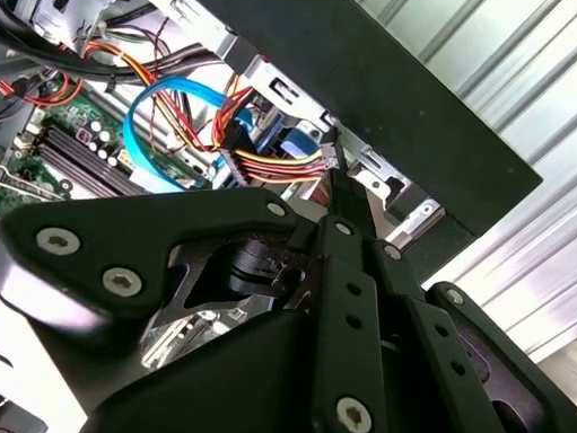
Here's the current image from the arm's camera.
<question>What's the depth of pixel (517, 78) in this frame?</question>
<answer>~0.320 m</answer>
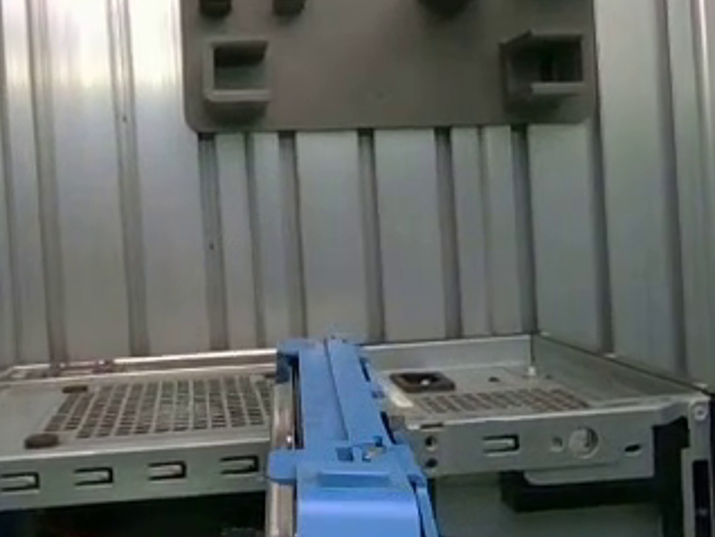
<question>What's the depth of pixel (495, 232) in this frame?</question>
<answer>~0.462 m</answer>
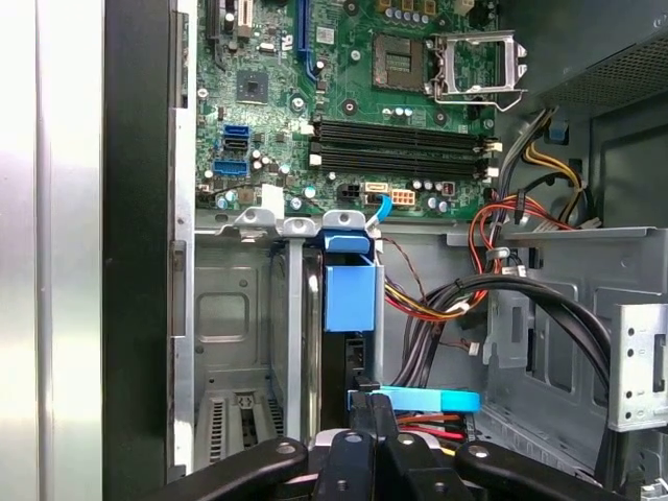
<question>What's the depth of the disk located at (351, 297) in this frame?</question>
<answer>~0.169 m</answer>
